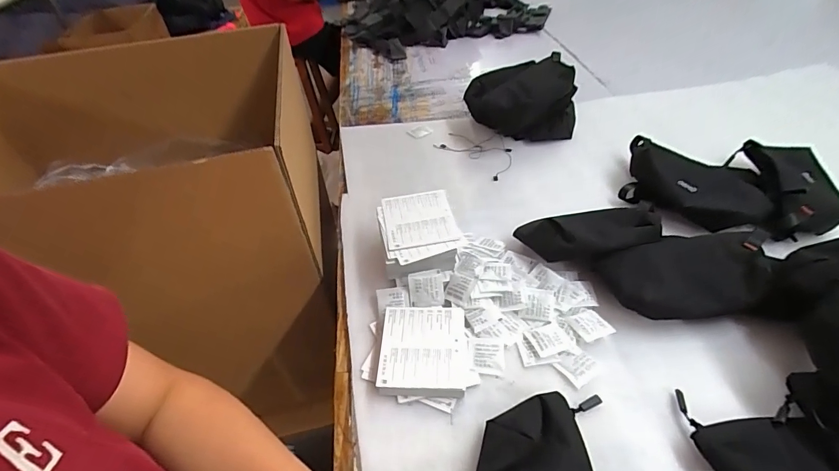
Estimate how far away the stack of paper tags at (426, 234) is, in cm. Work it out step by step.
Opposite edges: (383, 245), (462, 232)
True size ≈ 10.9 cm
Size in the image = √((462 − 383)² + (245 − 232)²) = 80 px
Focal length ≈ 410 px
Distance = focal length × true size ÷ size in the image = 410 × 10.9 ÷ 80 = 55.9 cm
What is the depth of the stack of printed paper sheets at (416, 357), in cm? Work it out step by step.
Opposite edges: (378, 351), (467, 351)
True size ≈ 9.9 cm
Size in the image = 467 − 378 = 89 px
Distance = focal length × true size ÷ size in the image = 410 × 9.9 ÷ 89 = 45.6 cm
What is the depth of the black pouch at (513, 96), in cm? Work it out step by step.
Opposite edges: (463, 95), (574, 94)
True size ≈ 22.3 cm
Size in the image = √((574 − 463)² + (95 − 94)²) = 111 px
Distance = focal length × true size ÷ size in the image = 410 × 22.3 ÷ 111 = 82.4 cm
